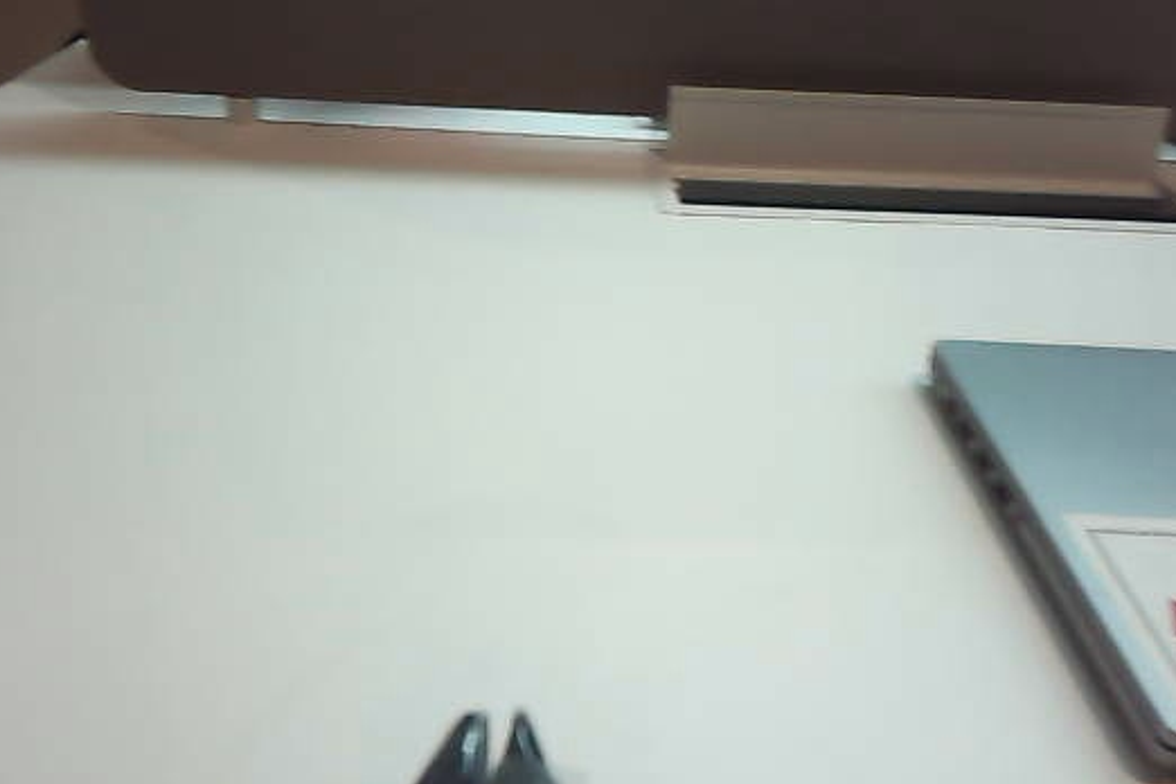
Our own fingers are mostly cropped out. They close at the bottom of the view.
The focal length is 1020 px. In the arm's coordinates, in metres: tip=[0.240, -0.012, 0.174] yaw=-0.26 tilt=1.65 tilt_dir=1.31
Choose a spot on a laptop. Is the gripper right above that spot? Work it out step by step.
Laptop: at (1143, 519)
Where the gripper would land: below the picture
Offset right in the picture ≈ 0.206 m
Offset up in the picture ≈ 0.234 m
Picture right, in the arm's axes = (cos(yaw), sin(yaw)) = (cos(-0.26), sin(-0.26)) = (0.966, -0.257)
Picture up, in the arm's axes = (-sin(yaw), cos(yaw)) = (0.257, 0.966)
Move = offset right · picture right + offset up · picture up = 0.206 · (0.966, -0.257) + 0.234 · (0.257, 0.966) = (0.259, 0.173) m
Goal = tip + move = (0.240, -0.012) + (0.259, 0.173) = (0.499, 0.161) m
Distance to move = √(0.259² + 0.173²) = 0.311 m
Lined up (within 0.02 m)? 0.311 ≥ 0.02, so no
